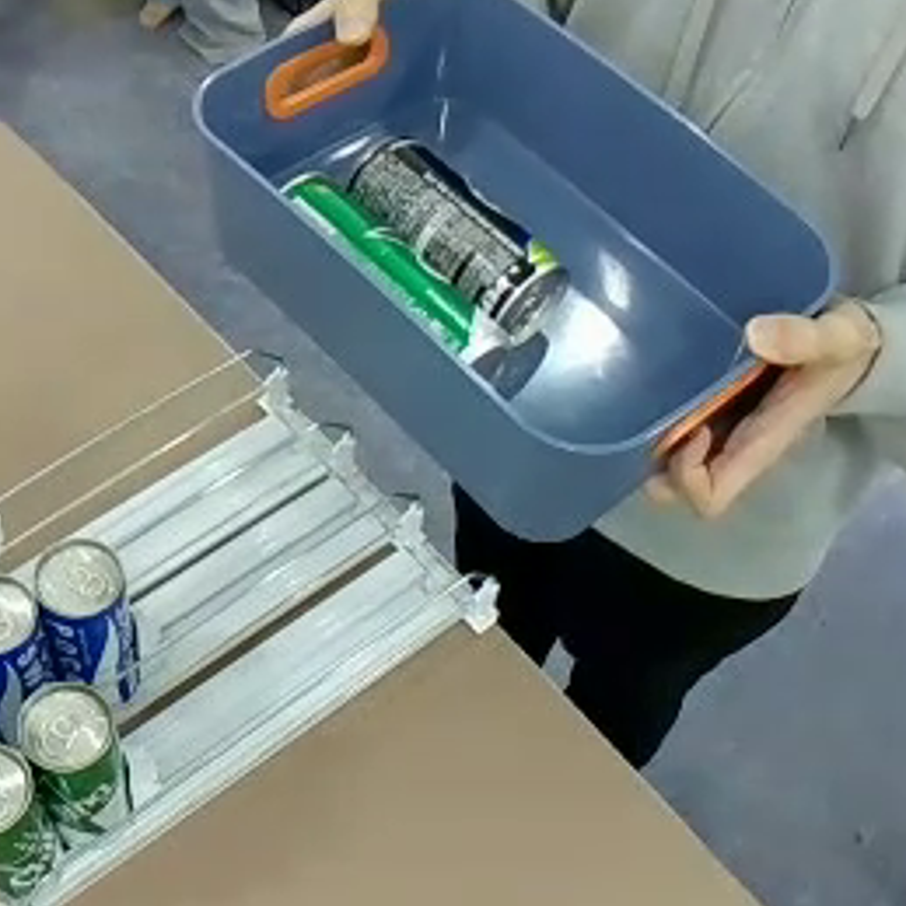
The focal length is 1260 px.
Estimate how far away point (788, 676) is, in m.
1.896
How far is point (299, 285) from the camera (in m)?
0.618
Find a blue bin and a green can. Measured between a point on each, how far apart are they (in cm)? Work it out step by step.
Blue bin: pixel (673, 246), depth ≈ 63.1 cm
Green can: pixel (75, 746), depth ≈ 64.2 cm
Gap in the image plane ≈ 40.9 cm
Depth gap = 64.2 - 63.1 = 1.1 cm
Total distance = sqrt(gap in the image plane^2 + depth gap^2) = sqrt(40.9^2 + 1.1^2) = 40.9 cm
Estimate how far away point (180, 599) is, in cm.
84.0
